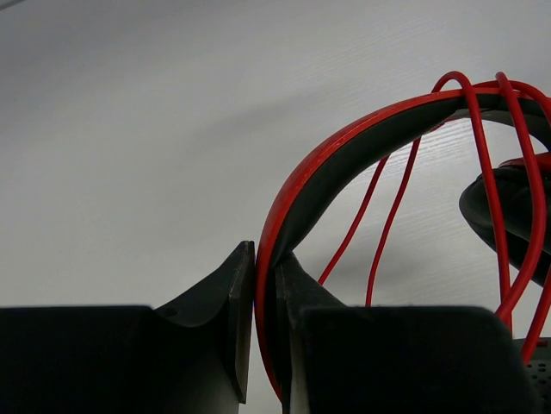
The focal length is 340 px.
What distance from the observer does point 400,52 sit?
350mm

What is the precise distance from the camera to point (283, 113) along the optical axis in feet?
1.192

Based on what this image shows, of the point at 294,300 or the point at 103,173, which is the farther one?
the point at 103,173

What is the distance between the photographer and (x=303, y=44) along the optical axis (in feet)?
1.207

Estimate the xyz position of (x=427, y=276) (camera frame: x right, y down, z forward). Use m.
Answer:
(0.144, 0.062, 0.323)

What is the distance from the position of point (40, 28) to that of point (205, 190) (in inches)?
12.45

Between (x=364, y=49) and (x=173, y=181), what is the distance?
251mm

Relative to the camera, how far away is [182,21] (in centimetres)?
39.6

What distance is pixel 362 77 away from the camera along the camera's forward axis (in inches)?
13.91

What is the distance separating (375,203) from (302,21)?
217mm

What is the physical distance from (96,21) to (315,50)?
10.97 inches

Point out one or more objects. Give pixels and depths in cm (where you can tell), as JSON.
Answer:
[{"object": "red-and-black headband", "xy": [344, 145], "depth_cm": 11.3}, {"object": "thin red cable", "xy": [479, 129]}]

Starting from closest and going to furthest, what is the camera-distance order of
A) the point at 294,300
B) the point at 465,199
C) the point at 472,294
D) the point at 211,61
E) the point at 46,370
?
the point at 46,370, the point at 294,300, the point at 465,199, the point at 472,294, the point at 211,61

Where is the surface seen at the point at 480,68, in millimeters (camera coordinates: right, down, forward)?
(204, -144, 335)

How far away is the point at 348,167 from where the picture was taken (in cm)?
11.6

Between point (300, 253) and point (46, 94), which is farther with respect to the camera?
point (46, 94)

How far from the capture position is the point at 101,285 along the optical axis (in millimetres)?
376

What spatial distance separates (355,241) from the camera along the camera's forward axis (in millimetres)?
337
